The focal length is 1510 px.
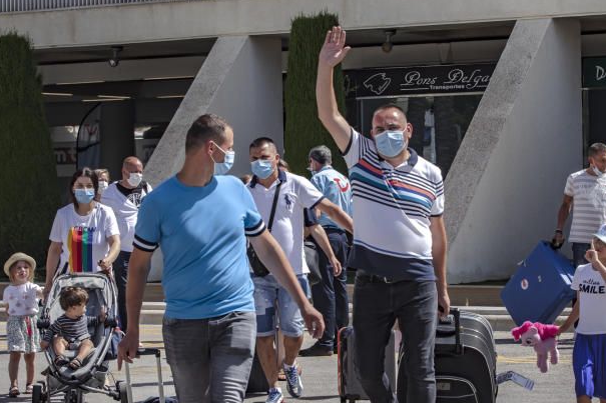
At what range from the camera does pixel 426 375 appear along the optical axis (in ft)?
26.6

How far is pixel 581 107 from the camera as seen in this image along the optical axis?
24.0 meters

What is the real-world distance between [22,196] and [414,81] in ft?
23.1

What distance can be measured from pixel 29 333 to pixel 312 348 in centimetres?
365

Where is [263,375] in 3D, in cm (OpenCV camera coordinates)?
(-30, 135, 1173)

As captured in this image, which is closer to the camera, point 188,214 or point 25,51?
point 188,214

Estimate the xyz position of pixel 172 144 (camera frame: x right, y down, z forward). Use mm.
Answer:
(-2023, -887, 23524)

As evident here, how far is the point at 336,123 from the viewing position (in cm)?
798

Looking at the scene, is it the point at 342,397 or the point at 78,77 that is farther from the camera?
the point at 78,77

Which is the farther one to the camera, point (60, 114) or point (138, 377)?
point (60, 114)

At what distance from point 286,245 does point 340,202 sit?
3549 mm

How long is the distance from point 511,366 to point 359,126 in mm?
14038

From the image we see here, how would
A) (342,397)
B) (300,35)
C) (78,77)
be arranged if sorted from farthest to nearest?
(78,77) > (300,35) > (342,397)

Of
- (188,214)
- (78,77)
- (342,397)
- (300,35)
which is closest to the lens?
(188,214)

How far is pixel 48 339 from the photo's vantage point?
1130 cm

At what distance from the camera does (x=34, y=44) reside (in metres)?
26.5

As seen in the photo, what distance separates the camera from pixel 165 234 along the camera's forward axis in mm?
6994

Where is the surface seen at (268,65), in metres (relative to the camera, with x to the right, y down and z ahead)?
(-0.57, -2.27, 25.24)

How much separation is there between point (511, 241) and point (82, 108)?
12728 mm

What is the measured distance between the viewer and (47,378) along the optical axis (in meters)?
11.4

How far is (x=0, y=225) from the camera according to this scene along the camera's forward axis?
2553 cm

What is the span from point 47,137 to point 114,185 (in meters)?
12.3

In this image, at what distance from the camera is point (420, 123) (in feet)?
87.3
